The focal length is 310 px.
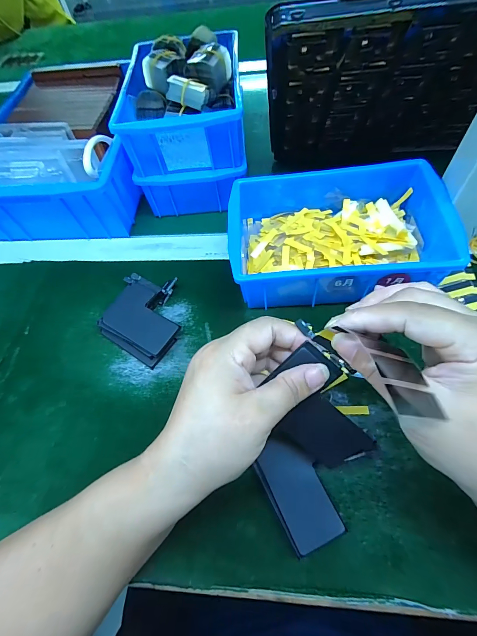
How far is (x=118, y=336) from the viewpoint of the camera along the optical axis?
314 millimetres

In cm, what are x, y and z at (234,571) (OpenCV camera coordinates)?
(-0.3, 17.9, 22.1)

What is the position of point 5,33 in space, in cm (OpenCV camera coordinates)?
(-59.1, -72.2, 79.6)

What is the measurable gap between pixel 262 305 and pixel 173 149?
192 mm

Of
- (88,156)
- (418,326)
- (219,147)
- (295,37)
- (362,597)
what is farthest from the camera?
(88,156)

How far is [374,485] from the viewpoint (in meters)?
0.24

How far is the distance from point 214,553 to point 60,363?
22.4 centimetres

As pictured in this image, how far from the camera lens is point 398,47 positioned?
0.24 meters

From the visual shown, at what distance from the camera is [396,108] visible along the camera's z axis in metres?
0.33

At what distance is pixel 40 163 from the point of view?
1.198 feet

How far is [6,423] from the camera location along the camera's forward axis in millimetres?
291

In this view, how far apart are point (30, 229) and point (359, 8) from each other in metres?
0.41

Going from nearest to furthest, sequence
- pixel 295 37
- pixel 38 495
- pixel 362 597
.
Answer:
1. pixel 362 597
2. pixel 295 37
3. pixel 38 495

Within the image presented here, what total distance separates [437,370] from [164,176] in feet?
1.09

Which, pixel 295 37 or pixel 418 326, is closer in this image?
pixel 418 326

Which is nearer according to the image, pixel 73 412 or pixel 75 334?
pixel 73 412

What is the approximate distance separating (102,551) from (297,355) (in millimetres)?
146

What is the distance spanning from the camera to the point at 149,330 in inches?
12.12

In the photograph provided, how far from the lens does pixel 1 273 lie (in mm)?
390

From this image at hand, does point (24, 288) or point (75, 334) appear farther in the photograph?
point (24, 288)

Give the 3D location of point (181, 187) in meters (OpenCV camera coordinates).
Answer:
(-0.068, -0.155, 0.375)

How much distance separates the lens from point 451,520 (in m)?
0.22

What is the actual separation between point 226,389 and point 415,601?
0.19 m
